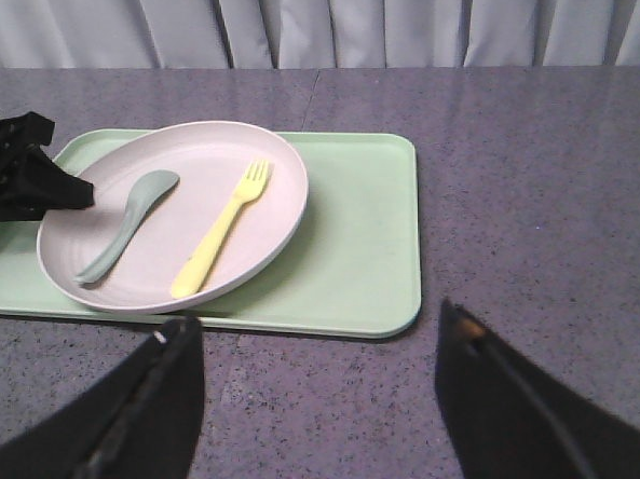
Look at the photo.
**Question:** lateral offset of the pale-yellow plastic fork from the end effector's fingertips. Use millimetres. No need to be exact.
**Answer:** The TCP must translate sideways to align with the pale-yellow plastic fork, by 58 mm left.

**Question:** How far must the jaws travel forward to reach the level of the tray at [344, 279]? Use millimetres. No need to be exact.
**Answer:** Along the gripper's pointing direction, the tray lies ahead of the fingertips by 264 mm.

**Question:** Tell me which way, left or right, the TCP should go for the green spoon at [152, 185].
**Answer:** In the photo, the green spoon is found to the left of the gripper.

**Question:** Tell me the sideways offset of the tray relative to the end effector. Use millimetres. No need to be exact.
**Answer:** With respect to the gripper tips, the lateral displacement of the tray is 25 mm right.

**Question:** The plate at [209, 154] sideways from the fingers: how far? Use millimetres. No need to be exact.
**Answer:** For the fingers to line up with the plate, the hand should shift 103 mm left.

**Question:** How much reach is still needed along the approach axis to get level with the green spoon? Use millimetres. No need to be exact.
**Answer:** The along-axis distance from the fingertips to the green spoon works out to 387 mm.

